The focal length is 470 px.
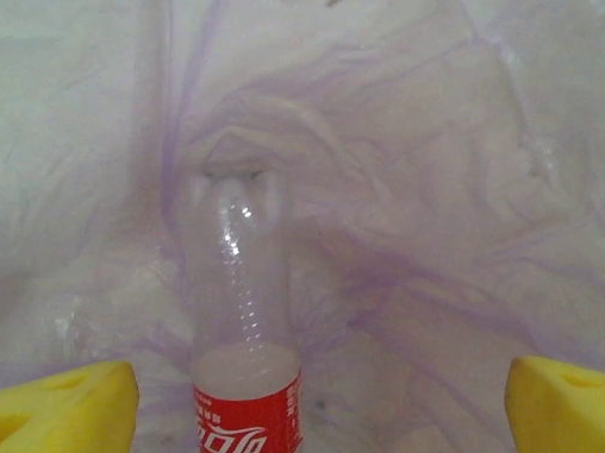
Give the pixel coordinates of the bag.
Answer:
[462,162]

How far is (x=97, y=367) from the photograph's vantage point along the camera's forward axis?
0.286 ft

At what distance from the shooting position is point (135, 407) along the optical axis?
0.096m

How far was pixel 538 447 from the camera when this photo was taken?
81 millimetres

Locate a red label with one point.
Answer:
[245, 425]

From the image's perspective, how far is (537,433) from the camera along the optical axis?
0.267 ft

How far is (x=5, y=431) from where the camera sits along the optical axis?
0.073 meters

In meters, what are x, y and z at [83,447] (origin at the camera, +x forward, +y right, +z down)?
(0.076, -0.035, 0.036)

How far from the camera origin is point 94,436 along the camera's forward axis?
8.0cm

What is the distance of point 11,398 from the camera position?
7.6 cm

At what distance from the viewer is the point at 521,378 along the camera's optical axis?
0.087m

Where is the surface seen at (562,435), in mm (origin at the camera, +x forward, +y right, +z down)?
(73, 41, 33)
